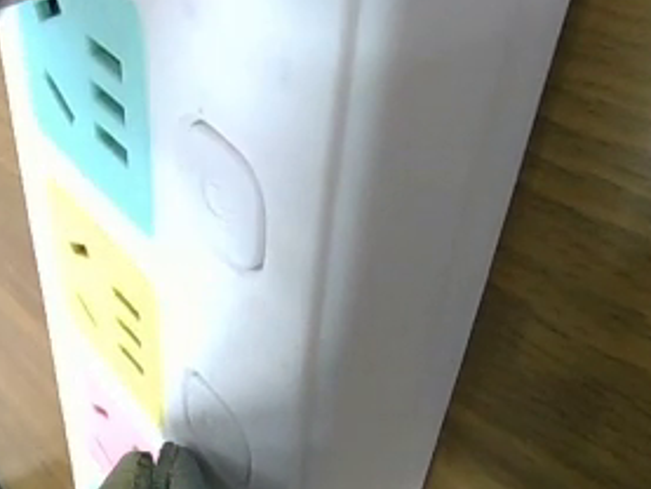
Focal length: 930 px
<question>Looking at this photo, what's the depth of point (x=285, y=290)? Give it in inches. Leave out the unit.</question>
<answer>4.0</answer>
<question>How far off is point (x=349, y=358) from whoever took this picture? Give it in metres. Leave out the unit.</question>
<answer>0.105</answer>
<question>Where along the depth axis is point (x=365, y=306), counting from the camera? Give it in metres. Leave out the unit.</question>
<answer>0.101</answer>
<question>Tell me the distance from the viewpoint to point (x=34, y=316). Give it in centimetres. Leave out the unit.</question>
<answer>32.2</answer>
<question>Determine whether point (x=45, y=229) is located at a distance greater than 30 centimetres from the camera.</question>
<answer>No.</answer>
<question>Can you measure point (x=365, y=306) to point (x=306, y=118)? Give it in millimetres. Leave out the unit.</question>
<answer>23</answer>
